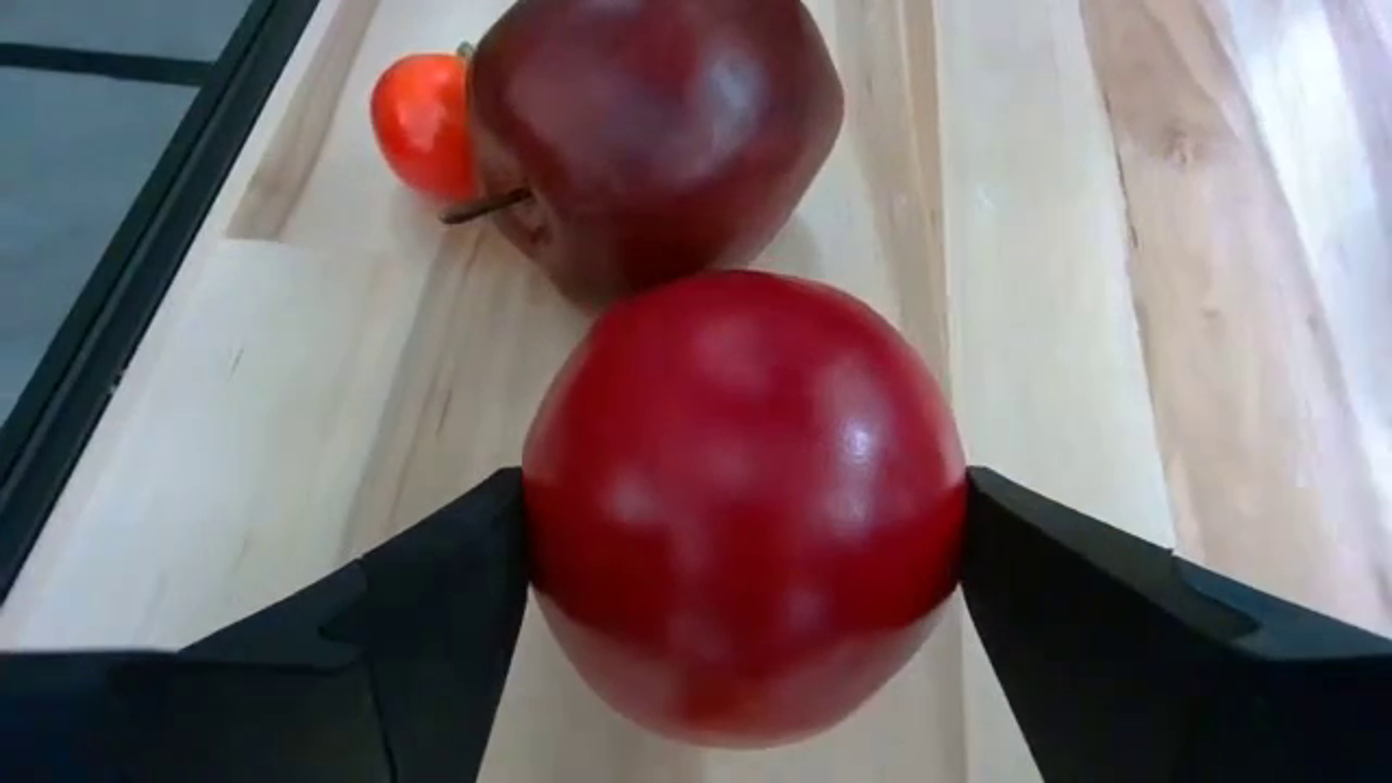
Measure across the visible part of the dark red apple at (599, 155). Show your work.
Real size ≈ 6.8 cm
Edge pixels: (475, 155), (827, 155)
Size in pixels = 827 − 475 = 352 px
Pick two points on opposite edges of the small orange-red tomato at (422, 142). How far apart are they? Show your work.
Real size ≈ 3.1 cm
Edge pixels: (416, 54), (426, 195)
Size in pixels = √((426 − 416)² + (195 − 54)²) = 141 px
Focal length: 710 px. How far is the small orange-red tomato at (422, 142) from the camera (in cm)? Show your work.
Depth = focal length × real size ÷ size in pixels = 710 × 3.1 ÷ 141 = 15.6 cm
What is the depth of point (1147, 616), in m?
0.066
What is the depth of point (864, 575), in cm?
8.3
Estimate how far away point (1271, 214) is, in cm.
17.7
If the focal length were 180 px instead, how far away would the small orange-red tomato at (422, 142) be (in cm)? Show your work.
Depth = focal length × real size ÷ size in pixels = 180 × 3.1 ÷ 141 = 4.0 cm
